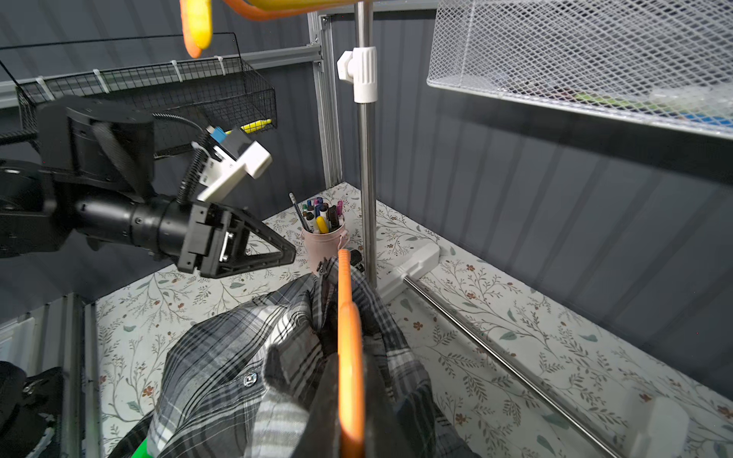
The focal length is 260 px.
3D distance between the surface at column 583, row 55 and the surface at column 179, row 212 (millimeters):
453
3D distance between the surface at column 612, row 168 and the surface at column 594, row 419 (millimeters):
329
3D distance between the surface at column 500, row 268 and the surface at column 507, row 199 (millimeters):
157
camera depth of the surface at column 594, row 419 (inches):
14.0
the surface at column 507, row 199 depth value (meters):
0.501
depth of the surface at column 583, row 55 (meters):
0.280
